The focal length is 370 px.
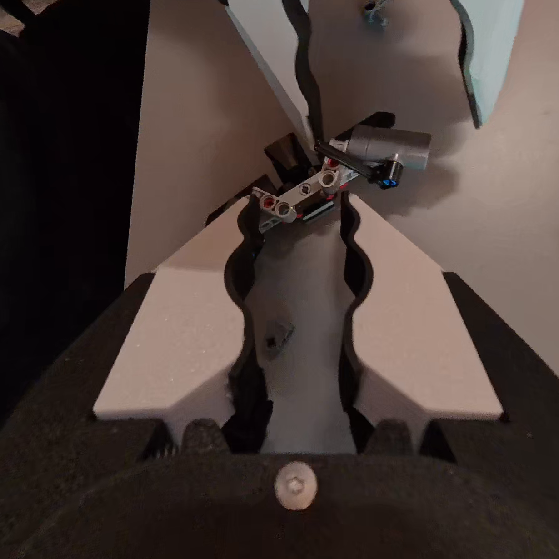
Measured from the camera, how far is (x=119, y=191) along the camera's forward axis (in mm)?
218

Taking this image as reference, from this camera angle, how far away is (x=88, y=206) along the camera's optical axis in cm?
20.6

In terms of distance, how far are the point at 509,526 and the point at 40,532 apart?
0.058m

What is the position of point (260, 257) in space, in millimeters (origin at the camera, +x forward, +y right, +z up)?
(180, -9, 13)

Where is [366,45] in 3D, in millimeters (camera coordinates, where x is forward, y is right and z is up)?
(175, 46, 124)

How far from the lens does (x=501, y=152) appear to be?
0.150 metres

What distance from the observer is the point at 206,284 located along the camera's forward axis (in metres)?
0.090

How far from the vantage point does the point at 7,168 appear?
167 mm

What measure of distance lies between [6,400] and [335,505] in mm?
179

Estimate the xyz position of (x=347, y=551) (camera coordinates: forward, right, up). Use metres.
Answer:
(0.048, 0.008, -0.032)

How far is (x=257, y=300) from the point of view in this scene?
178 millimetres

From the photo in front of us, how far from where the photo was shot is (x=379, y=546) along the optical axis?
4.8 cm

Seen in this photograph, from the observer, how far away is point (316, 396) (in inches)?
6.47

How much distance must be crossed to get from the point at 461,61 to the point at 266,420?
15.9 centimetres

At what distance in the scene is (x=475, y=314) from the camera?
81mm
